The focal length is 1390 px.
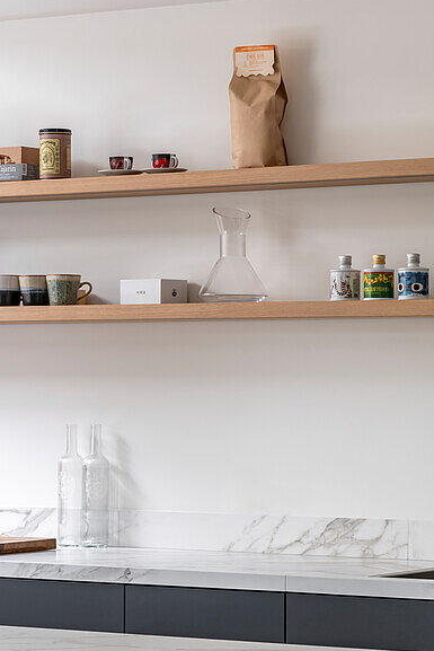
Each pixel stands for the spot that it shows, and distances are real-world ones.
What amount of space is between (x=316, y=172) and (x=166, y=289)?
1.85 ft

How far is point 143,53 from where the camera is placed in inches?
165

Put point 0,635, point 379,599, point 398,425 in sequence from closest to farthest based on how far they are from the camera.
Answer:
point 0,635 < point 379,599 < point 398,425

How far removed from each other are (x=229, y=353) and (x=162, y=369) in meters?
0.22

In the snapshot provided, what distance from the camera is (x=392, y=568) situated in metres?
3.49

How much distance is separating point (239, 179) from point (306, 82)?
363 millimetres

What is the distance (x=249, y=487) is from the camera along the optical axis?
13.0 ft

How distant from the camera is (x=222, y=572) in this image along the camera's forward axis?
3396 mm

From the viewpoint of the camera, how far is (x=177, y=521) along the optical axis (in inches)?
159

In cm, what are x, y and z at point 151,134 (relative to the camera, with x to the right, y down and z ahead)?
(-19, -56, 417)

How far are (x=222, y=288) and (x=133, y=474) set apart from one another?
65 centimetres

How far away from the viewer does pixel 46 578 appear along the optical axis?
3.59 metres

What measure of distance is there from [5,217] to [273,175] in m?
1.00

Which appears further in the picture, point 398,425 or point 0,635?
point 398,425

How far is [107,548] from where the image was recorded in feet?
13.2

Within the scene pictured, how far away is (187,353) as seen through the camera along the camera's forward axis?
409 cm

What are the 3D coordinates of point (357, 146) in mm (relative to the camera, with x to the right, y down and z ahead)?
(393, -499, 3897)

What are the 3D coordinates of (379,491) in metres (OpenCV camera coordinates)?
(0.45, 0.46, 3.80)

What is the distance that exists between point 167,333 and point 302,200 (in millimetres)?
567

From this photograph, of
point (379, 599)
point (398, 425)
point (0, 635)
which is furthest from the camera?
point (398, 425)

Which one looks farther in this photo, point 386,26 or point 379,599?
point 386,26

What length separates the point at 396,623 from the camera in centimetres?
318

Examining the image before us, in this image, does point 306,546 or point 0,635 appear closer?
point 0,635
